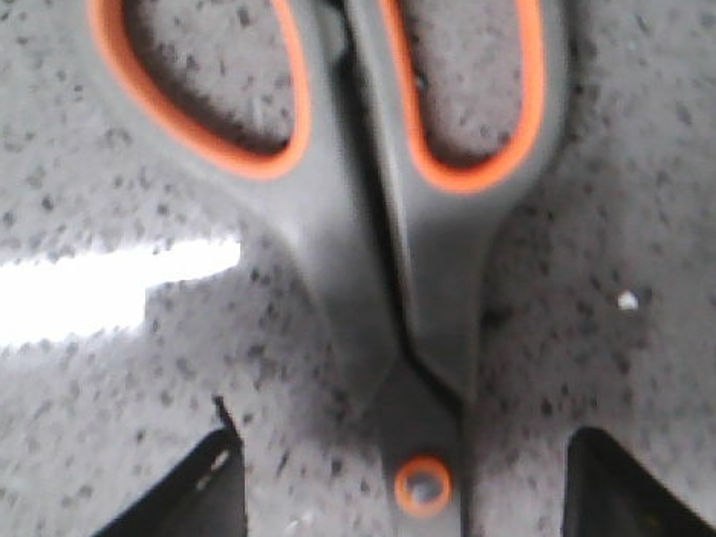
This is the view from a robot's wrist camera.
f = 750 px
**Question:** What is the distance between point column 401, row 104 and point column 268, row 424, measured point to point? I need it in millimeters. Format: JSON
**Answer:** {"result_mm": 68}

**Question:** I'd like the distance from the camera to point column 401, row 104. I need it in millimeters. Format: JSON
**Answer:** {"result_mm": 128}

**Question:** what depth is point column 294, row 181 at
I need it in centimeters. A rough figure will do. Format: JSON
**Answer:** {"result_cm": 13}

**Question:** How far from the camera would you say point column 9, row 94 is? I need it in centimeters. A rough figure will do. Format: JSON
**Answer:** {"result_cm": 14}

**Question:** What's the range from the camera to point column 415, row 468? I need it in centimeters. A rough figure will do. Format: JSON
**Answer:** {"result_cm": 14}

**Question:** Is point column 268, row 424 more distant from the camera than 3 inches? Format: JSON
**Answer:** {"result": true}

